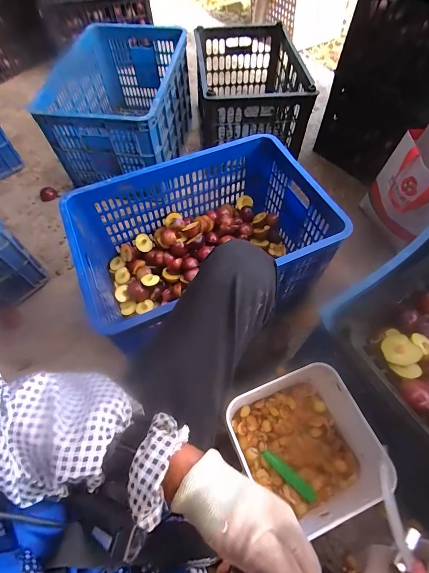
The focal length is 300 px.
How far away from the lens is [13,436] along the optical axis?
0.263m

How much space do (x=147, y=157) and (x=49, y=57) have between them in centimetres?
106.8

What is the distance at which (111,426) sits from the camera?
0.274 meters

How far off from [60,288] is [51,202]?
388 millimetres

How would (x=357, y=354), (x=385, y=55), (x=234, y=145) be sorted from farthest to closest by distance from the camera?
(x=385, y=55)
(x=234, y=145)
(x=357, y=354)

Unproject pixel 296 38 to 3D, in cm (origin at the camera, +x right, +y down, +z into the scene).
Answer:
(42.5, -128.3, 153.9)

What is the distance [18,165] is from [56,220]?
0.318 metres

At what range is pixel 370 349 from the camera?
51.9cm

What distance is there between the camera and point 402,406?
415 mm

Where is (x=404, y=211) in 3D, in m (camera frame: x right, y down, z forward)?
(0.508, -0.202, 0.796)

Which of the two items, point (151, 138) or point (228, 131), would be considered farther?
point (228, 131)

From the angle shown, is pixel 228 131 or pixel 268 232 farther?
pixel 228 131

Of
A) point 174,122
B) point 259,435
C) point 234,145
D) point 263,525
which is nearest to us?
point 263,525

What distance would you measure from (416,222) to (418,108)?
337 millimetres

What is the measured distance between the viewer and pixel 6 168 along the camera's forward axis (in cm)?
113.7

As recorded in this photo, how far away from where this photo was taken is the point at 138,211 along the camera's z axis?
78.5cm

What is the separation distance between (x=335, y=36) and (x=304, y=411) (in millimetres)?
2007

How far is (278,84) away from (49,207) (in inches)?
40.06

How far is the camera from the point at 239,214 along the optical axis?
895 mm

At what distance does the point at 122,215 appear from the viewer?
2.540 feet

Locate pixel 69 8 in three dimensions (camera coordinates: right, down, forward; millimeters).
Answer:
(-652, -1251, 1341)

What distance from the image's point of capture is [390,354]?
497mm

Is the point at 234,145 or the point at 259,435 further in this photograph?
the point at 234,145
